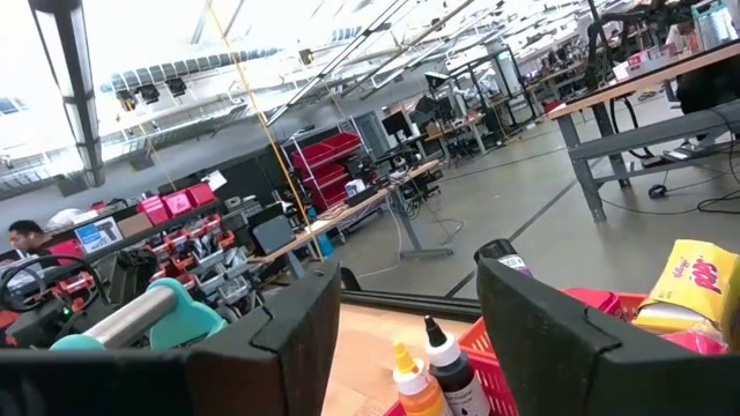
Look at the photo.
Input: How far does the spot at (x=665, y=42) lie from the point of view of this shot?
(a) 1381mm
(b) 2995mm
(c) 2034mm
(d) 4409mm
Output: (c)
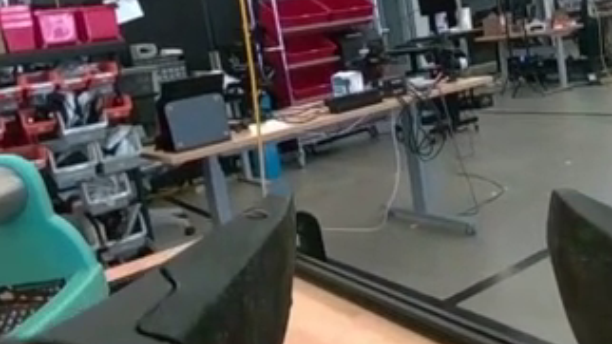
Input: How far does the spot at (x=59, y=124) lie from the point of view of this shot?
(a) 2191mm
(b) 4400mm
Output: (a)
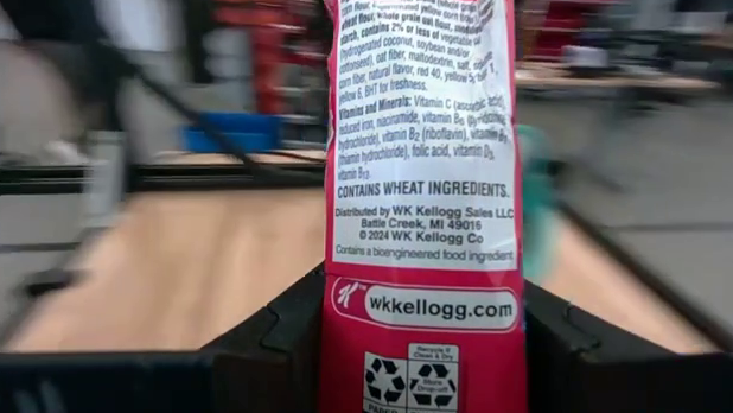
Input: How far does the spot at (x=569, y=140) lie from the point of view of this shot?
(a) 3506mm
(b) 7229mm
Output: (a)
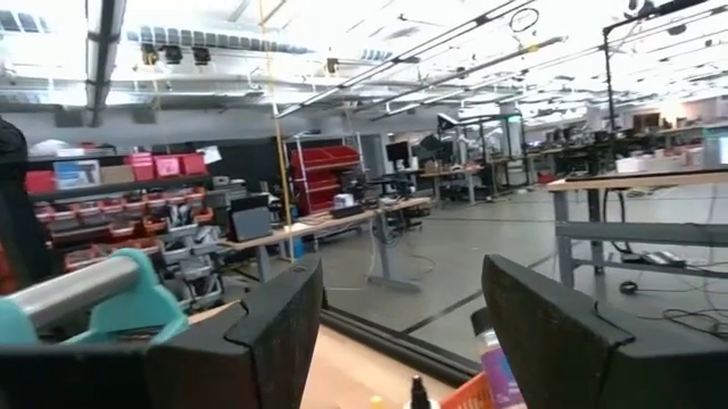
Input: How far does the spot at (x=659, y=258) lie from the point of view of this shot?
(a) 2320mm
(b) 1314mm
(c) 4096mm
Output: (a)
